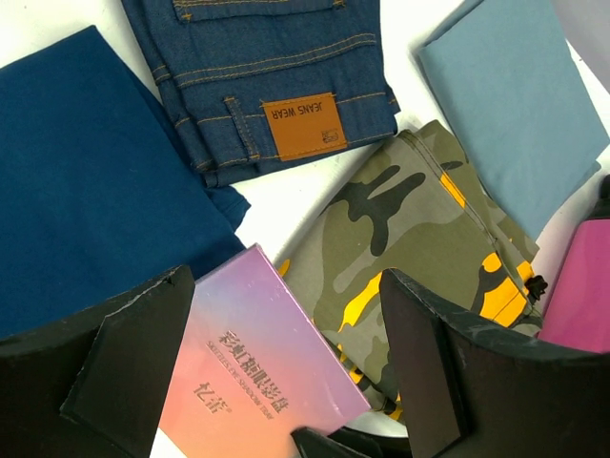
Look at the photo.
Between the box near x=257, y=363 and the spot at pixel x=319, y=70, the distance is 261 mm.
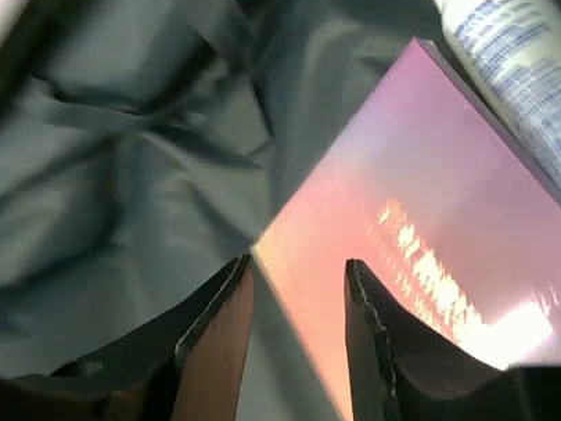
Between the pink book near x=473, y=230 and the spot at pixel x=187, y=251, the distance is 180 mm.
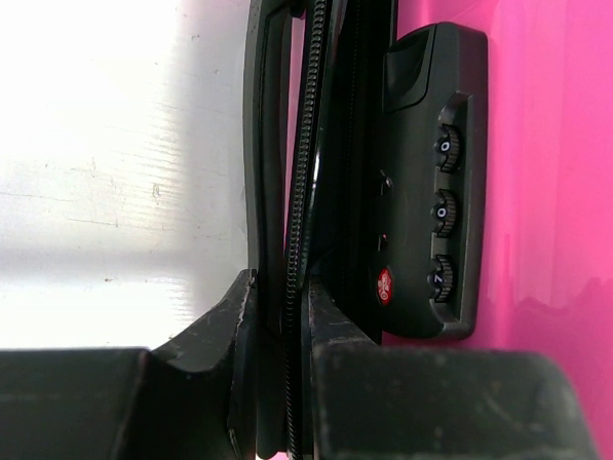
Between the combination lock near x=439, y=230 and the spot at pixel x=332, y=53, the distance is 61 mm.
